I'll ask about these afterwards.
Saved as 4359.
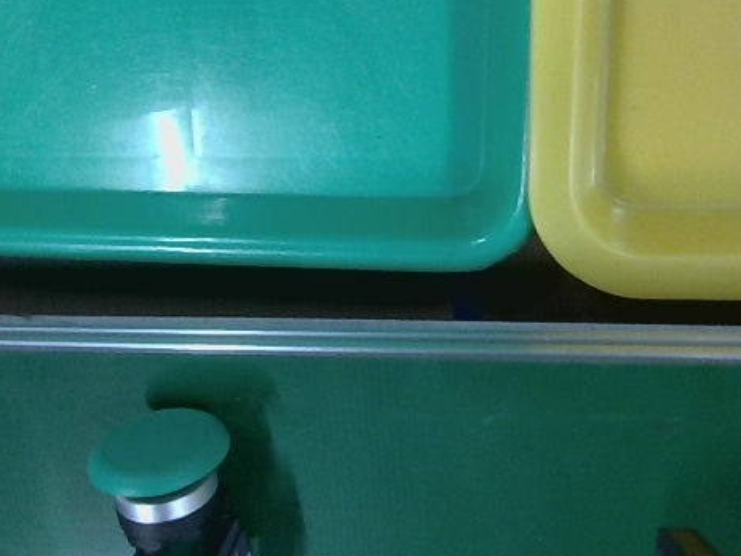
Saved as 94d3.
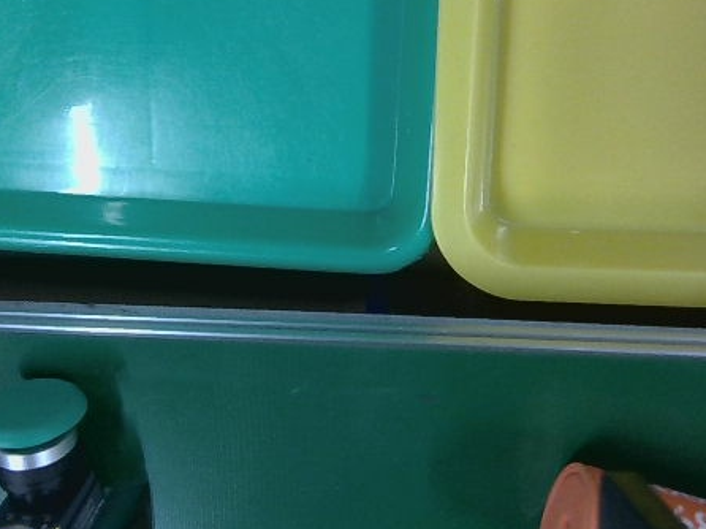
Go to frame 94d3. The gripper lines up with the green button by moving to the left.
